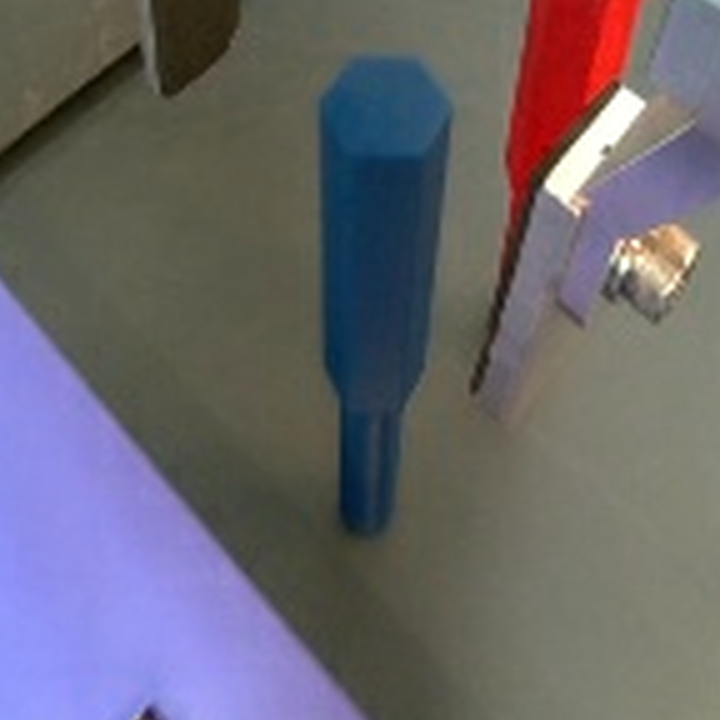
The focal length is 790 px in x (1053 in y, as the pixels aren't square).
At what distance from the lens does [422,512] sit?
0.692 ft

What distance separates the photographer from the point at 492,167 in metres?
0.275

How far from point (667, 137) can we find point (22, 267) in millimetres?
210

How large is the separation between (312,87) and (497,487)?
0.140 m

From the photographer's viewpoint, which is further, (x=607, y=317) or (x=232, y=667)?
(x=607, y=317)

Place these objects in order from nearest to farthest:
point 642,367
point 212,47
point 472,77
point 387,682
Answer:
point 212,47
point 387,682
point 642,367
point 472,77

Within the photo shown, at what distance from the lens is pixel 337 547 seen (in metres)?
0.205

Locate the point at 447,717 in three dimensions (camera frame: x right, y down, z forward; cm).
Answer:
(2.0, 6.3, 18.6)

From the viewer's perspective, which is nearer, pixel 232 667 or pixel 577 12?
pixel 232 667

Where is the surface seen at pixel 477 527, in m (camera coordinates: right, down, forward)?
(0.030, 0.033, 0.209)

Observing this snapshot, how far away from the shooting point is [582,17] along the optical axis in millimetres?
167

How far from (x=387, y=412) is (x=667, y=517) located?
8.8 centimetres

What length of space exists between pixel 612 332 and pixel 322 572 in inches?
4.12

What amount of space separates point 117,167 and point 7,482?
0.142 meters

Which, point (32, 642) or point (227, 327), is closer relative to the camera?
point (32, 642)

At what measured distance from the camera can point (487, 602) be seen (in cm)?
20.0

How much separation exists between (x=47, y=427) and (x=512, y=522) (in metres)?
0.119

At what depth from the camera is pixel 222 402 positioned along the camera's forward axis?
0.226 metres

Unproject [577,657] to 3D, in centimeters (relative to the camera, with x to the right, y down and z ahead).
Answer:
(5.2, 5.4, 19.4)

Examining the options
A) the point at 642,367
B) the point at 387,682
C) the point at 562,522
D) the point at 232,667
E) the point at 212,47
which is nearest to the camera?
the point at 232,667

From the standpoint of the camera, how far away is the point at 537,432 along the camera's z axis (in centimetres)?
22.4

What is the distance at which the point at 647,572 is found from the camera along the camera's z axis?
205mm

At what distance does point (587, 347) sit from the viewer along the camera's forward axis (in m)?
0.239
